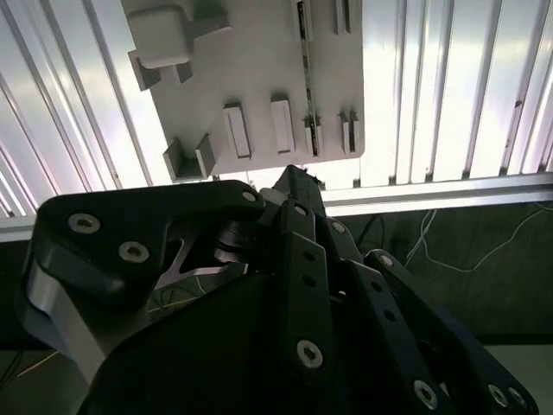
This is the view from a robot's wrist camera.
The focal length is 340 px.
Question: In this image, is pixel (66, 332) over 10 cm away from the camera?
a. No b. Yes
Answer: a

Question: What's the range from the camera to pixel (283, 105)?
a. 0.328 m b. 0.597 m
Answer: a

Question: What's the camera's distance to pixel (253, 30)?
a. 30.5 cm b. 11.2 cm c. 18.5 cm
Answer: a

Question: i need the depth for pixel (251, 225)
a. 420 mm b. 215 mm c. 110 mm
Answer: c

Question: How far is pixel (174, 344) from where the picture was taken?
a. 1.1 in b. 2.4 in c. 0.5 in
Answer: b

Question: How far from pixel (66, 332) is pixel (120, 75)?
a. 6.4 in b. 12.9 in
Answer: b

